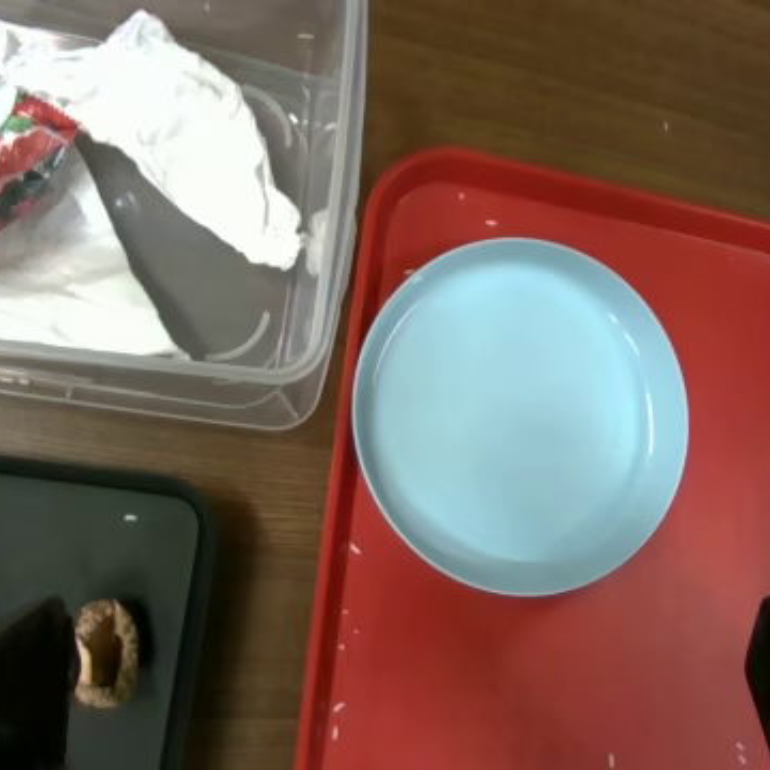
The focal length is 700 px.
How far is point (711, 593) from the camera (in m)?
0.393
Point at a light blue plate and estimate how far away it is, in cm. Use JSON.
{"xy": [518, 407], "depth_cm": 37.5}
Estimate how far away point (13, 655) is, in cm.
8.1
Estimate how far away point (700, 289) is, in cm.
41.7
